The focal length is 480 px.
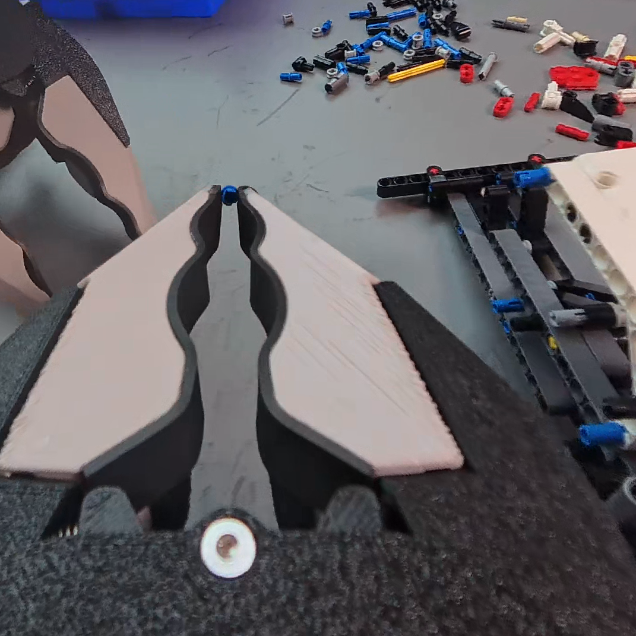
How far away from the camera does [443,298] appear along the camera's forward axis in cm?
22.8

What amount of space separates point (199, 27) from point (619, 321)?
0.371 m

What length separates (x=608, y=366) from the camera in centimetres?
16.3

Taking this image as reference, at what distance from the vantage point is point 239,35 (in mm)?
353

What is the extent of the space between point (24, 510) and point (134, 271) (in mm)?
49

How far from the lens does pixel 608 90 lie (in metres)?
0.295

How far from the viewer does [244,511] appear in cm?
17.7

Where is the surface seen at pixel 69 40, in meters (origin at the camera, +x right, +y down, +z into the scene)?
(-0.111, -0.125, 0.181)

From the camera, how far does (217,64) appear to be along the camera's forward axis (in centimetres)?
33.4

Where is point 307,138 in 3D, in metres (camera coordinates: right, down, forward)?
(-0.008, -0.114, 0.286)

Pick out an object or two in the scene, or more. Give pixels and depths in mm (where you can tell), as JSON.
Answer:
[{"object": "half-built model", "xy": [626, 262], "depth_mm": 129}, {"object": "blue pin", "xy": [228, 195]}]

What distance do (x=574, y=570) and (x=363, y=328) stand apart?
41 mm

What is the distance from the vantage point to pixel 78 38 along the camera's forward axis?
37.0cm

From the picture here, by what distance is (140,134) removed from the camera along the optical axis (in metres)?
0.295
